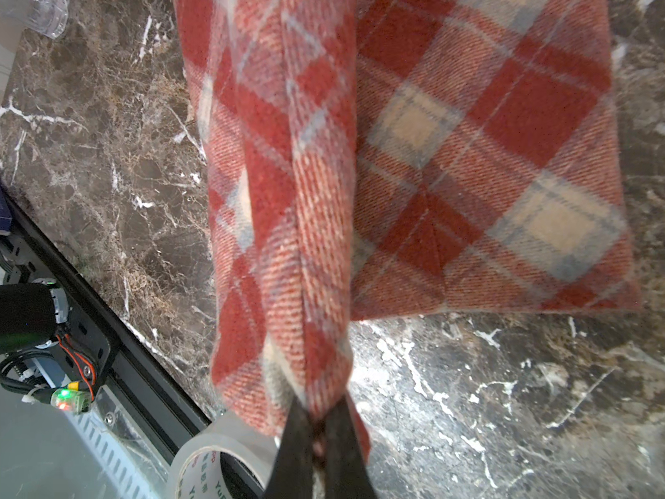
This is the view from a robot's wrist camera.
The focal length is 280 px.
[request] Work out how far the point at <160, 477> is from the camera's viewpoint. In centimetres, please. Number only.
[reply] 25.0
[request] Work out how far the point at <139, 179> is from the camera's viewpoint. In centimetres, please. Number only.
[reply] 26.9
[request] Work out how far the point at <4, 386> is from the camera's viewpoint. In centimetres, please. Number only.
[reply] 28.6
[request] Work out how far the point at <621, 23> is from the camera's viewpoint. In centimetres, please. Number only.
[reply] 15.6
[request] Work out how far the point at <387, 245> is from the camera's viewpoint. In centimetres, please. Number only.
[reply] 17.2
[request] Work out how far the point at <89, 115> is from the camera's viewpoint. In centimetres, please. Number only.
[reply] 29.5
